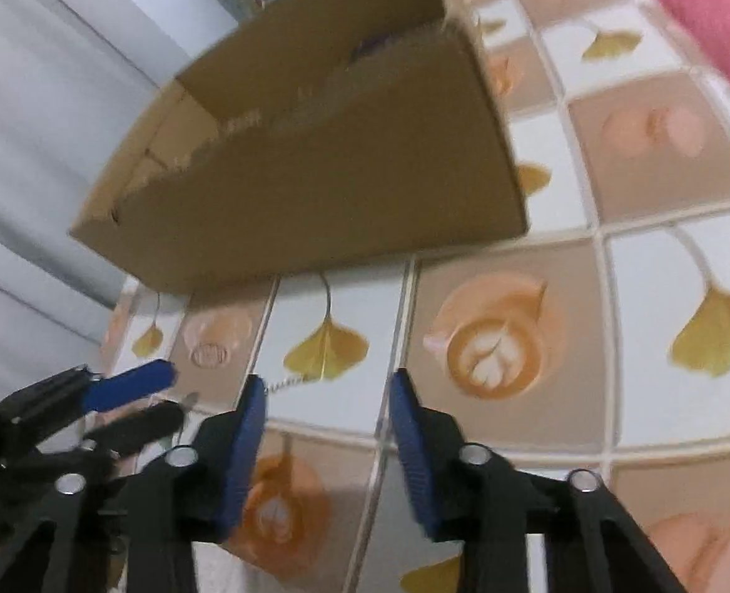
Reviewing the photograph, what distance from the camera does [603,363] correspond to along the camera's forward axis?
131 millimetres

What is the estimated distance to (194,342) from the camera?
26.5cm

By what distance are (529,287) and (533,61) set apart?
180 millimetres

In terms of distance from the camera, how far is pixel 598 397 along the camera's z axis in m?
0.126

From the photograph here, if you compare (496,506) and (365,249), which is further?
(365,249)

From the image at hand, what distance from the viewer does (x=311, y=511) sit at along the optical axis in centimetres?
16.0

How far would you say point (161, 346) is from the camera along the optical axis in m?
0.285

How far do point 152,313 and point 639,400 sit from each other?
0.363 meters

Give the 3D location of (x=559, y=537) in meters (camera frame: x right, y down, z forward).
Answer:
(0.043, 0.051, 0.062)

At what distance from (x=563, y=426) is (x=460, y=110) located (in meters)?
0.122

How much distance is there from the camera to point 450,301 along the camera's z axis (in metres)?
0.182

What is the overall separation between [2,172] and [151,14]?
876 mm

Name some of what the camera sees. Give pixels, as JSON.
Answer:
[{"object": "watch", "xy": [373, 44]}]

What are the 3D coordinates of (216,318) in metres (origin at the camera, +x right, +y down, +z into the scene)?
(-0.108, 0.016, 0.264)

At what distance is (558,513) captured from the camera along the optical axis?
6.7 centimetres

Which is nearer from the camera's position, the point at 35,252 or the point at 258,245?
the point at 258,245

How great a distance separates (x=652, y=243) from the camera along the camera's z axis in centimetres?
13.3

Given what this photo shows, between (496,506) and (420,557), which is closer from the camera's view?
(496,506)
